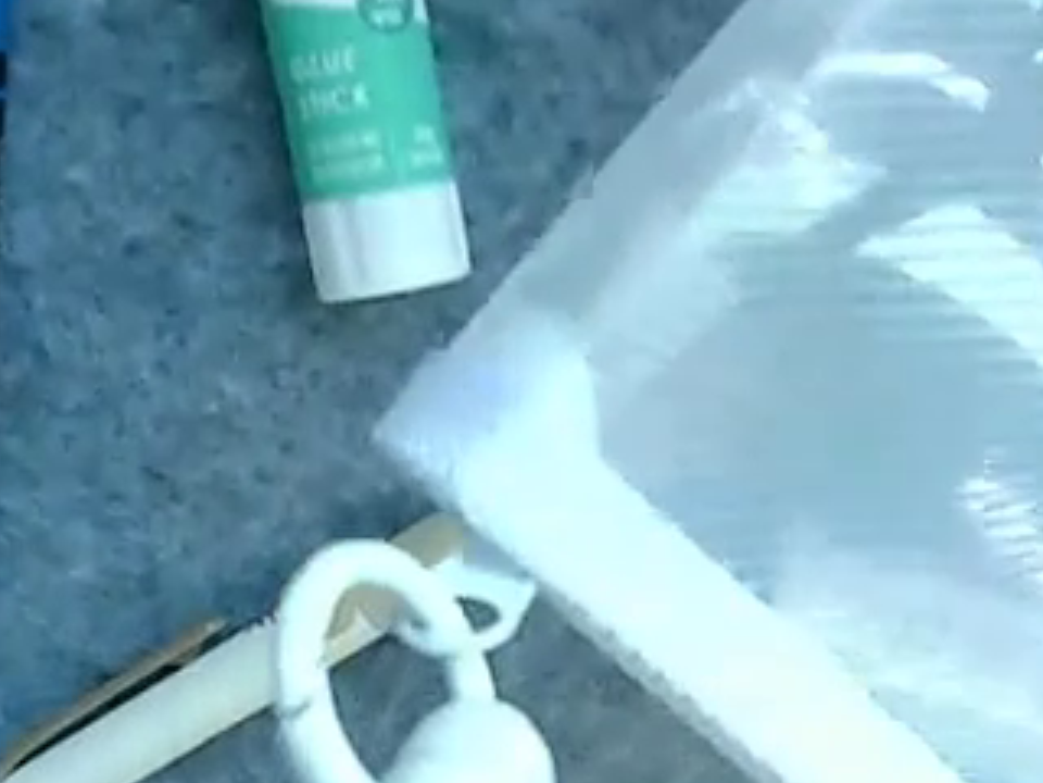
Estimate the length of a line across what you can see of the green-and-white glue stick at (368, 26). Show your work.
True size ≈ 1.9 cm
Opposite edges: (268, 46), (425, 15)
Size in pixels = sqrt((425 - 268)^2 + (46 - 15)^2) = 160 px
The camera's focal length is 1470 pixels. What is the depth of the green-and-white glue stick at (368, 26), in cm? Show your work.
Depth = focal length * true size / size in pixels = 1470 * 1.9 / 160 = 17.5 cm
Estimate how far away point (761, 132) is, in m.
0.188
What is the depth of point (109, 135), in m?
0.190
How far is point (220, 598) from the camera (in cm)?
20.7
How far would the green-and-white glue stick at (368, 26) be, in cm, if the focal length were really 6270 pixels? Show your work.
Depth = focal length * true size / size in pixels = 6270 * 1.9 / 160 = 74.5 cm
